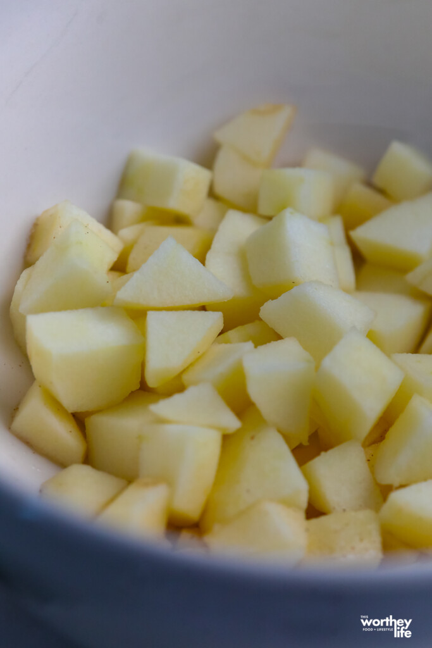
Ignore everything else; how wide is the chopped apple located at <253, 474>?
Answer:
roughly 1.9 cm
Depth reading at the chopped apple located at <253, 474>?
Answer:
roughly 18.0 cm
